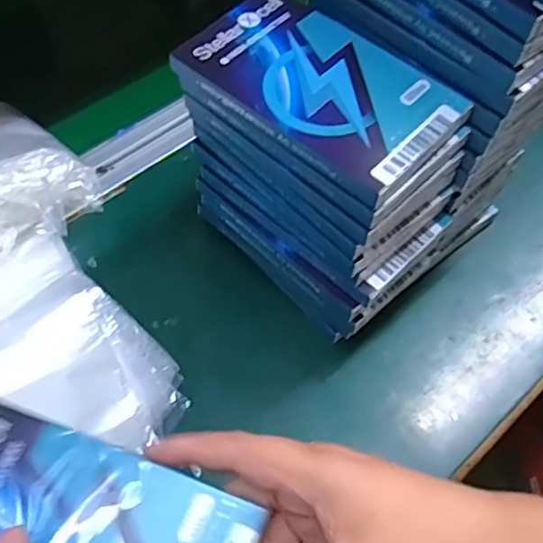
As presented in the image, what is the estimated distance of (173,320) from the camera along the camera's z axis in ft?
1.287

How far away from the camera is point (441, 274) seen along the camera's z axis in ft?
1.357

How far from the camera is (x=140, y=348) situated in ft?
1.207

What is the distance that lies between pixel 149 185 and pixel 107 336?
0.118 m

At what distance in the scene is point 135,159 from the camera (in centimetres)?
47.3

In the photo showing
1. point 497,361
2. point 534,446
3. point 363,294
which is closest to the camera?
point 363,294

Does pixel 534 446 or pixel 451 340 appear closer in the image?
pixel 451 340

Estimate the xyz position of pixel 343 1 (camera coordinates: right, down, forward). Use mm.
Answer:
(39, -144, 340)

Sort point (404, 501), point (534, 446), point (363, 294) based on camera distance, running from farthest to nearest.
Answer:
point (534, 446) > point (363, 294) > point (404, 501)

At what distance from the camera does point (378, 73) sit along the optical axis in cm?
31.6

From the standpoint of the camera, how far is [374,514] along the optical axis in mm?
237

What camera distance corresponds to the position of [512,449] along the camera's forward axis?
0.945 metres

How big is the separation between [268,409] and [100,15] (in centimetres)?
73.0

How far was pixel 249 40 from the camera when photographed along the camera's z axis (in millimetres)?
327

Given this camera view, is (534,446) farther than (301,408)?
Yes

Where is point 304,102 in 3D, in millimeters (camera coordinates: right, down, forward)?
(16, -81, 305)

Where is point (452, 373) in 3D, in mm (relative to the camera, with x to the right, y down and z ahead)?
(110, 62, 377)

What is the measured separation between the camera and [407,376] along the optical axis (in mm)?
374

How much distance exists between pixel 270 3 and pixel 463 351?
0.765 feet

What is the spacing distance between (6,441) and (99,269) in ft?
0.542

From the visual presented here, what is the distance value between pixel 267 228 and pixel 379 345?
100 millimetres

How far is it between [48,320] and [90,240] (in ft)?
0.225
